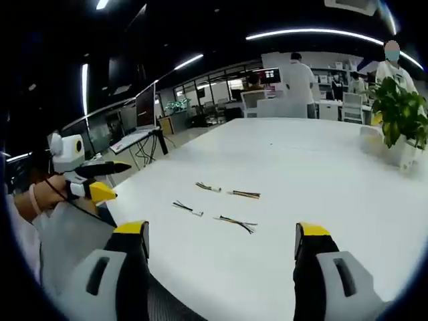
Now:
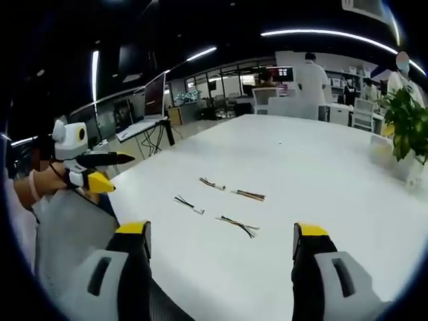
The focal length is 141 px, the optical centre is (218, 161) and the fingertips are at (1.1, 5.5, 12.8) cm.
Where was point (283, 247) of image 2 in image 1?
[282, 240]
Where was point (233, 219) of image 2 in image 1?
[231, 218]
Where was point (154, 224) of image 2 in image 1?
[152, 225]
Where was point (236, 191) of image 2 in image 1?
[232, 192]
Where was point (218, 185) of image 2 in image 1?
[214, 188]
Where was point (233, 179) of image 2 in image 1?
[227, 181]
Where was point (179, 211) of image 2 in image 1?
[178, 215]
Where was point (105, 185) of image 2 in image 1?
[107, 193]
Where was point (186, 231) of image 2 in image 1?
[186, 233]
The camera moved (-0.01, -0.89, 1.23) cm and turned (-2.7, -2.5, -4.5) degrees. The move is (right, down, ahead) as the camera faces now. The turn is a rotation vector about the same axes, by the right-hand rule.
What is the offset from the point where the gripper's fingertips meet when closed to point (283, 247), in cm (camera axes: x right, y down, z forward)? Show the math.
Match in image 1: (282, 240)
Lens distortion: too large to triangulate
Depth by eye ≈ 18.2 cm
Right of the camera ≈ 10.6 cm
Down from the camera ≈ 14.0 cm
From the fingertips = (right, down, depth) - fingertips = (10.6, 14.0, 18.2) - (1.1, 5.5, 12.8) = (9.5, 8.5, 5.4) cm
Would the fingertips close on that exact spot? no
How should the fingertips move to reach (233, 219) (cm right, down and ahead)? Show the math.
Match in image 1: (231, 218)
Lens distortion: small
With the camera's turn undone = (231, 218) rotated by (2.7, 2.5, 4.5) degrees = (233, 212)
Disparity in y = 212 - 219 = -7 px, too small to triangulate
Depth by eye ≈ 25.8 cm
Right of the camera ≈ 2.8 cm
Down from the camera ≈ 11.3 cm
From the fingertips = (right, down, depth) - fingertips = (2.8, 11.3, 25.8) - (1.1, 5.5, 12.8) = (1.7, 5.8, 13.0) cm
Would the fingertips close on that exact spot? no
